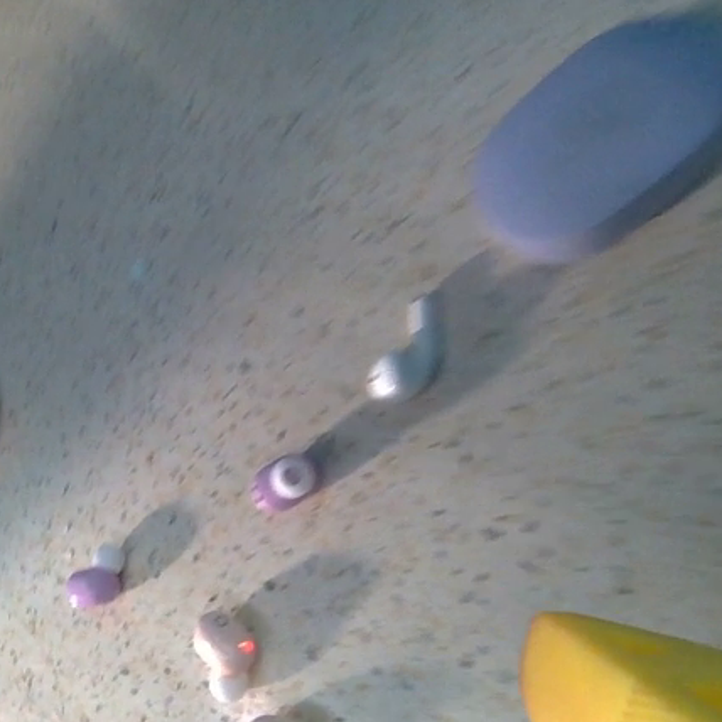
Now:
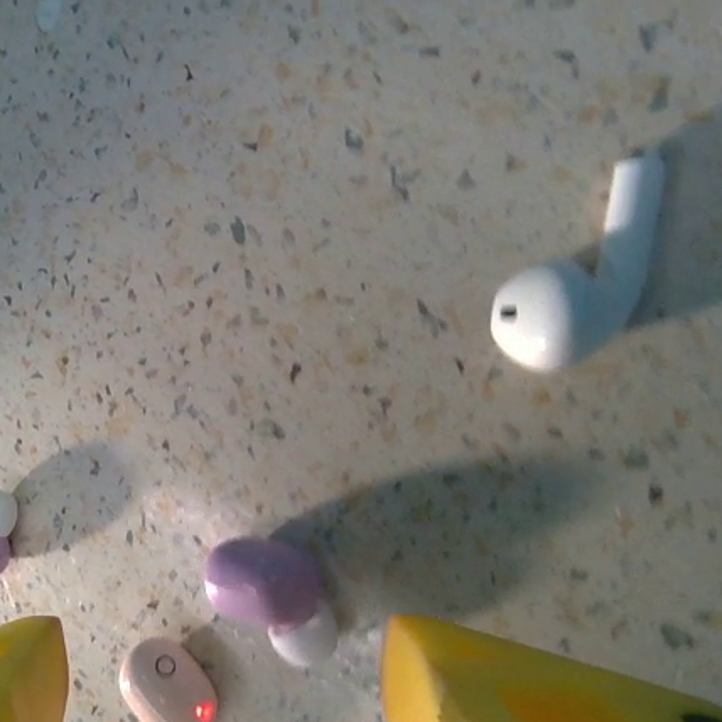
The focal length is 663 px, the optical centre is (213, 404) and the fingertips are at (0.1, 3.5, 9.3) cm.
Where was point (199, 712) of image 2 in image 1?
[243, 645]
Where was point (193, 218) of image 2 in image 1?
[219, 364]
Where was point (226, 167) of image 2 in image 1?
[235, 335]
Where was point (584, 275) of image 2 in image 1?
[406, 353]
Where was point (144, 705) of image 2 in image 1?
[208, 651]
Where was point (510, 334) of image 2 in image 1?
[376, 387]
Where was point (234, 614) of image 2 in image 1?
[262, 587]
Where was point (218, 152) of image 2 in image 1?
[230, 328]
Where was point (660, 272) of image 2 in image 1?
[444, 348]
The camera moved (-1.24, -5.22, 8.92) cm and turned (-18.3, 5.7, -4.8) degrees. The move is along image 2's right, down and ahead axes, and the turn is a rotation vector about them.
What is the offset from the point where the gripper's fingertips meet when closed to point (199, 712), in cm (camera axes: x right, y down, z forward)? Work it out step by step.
Same point in image 1: (243, 645)
Lens distortion: small
Corrected for the turn = (243, 645) rotated by (18.3, -5.7, 4.8) degrees = (166, 423)
Parallax in y = 423 - 712 = -289 px
Pixels from centre = 423 - 404 = 19 px
Depth = (focal length * move down - pixels from centre * move ahead) / parallax = (663 * (-5.22) - 19 * 8.92) / (-289) = (-3460.86 - 169.48) / (-289) = -3630.34 / (-289) = 12.6 cm
Right of the camera = (x - centre x) * depth / focal length = (199 - 213) * 12.6 / 663 = -0.3 cm
Down from the camera = (y - centre y) * depth / focal length = (712 - 404) * 12.6 / 663 = 5.9 cm
Offset = (right, down, depth) - fingertips = (-0.3, 5.9, 12.6) - (0.1, 3.5, 9.3) = (-0.4, 2.4, 3.3) cm
Would closing now pinch that exact spot? no
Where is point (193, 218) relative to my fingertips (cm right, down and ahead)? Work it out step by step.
Same point in image 1: (219, 364)
Lens distortion: small
Corrected for the turn = (219, 364) rotated by (18.3, -5.7, 4.8) degrees = (163, 137)
Parallax in y = 137 - 218 = -81 px
Pixels from centre = 137 - 404 = -267 px
Depth = (focal length * move down - pixels from centre * move ahead) / parallax = (663 * (-5.22) - (-267) * 8.92) / (-81) = (-3460.86 - (-2381.64)) / (-81) = -1079.22 / (-81) = 13.3 cm
Right of the camera = (x - centre x) * depth / focal length = (193 - 213) * 13.3 / 663 = -0.4 cm
Down from the camera = (y - centre y) * depth / focal length = (218 - 404) * 13.3 / 663 = -3.7 cm
Offset = (right, down, depth) - fingertips = (-0.4, -3.7, 13.3) - (0.1, 3.5, 9.3) = (-0.5, -7.2, 4.0) cm
Would closing now pinch that exact spot? no
